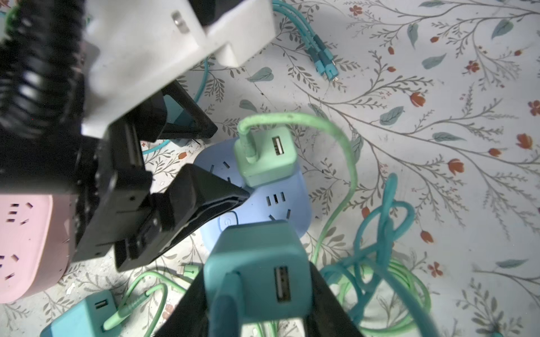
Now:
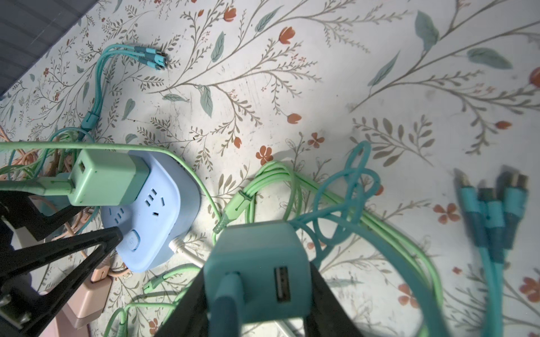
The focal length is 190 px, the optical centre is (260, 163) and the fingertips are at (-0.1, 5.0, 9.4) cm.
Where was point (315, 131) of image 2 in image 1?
[438, 262]
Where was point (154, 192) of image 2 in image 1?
[282, 197]
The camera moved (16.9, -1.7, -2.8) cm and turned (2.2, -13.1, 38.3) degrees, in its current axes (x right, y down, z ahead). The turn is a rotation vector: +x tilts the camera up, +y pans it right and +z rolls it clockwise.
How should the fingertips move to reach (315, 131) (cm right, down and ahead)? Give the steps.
Match in image 1: (438, 262)
Lens distortion: small
With the camera's turn undone = (438, 262) rotated by (-2.2, 13.1, -38.3) degrees = (585, 109)
Parallax in x = 585 − 315 = 270 px
Pixels from centre = 585 − 260 = 325 px
Depth = (focal length × move right − pixels from centre × move ahead) ÷ parallax = (190 × 16.9 − 325 × (-2.8)) ÷ 270 = (3211 − (-910)) ÷ 270 = 4121 ÷ 270 = 15.3 cm
Right of the camera ≈ 4.5 cm
Down from the camera ≈ -2.4 cm
Offset = (right, down, depth) − fingertips = (4.5, -2.4, 15.3) − (-0.1, 5.0, 9.4) = (4.6, -7.4, 5.9) cm
Between the fingers? no
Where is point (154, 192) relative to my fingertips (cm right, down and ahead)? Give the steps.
Match in image 1: (282, 197)
Lens distortion: small
With the camera's turn undone = (282, 197) rotated by (-2.2, 13.1, -38.3) degrees = (346, 169)
Parallax in x = 346 − 154 = 192 px
Pixels from centre = 346 − 260 = 86 px
Depth = (focal length × move right − pixels from centre × move ahead) ÷ parallax = (190 × 16.9 − 86 × (-2.8)) ÷ 192 = (3211 − (-240.8)) ÷ 192 = 3451.8 ÷ 192 = 18.0 cm
Right of the camera ≈ -10.0 cm
Down from the camera ≈ 2.5 cm
Offset = (right, down, depth) − fingertips = (-10.0, 2.5, 18.0) − (-0.1, 5.0, 9.4) = (-9.9, -2.5, 8.6) cm
Between the fingers? no
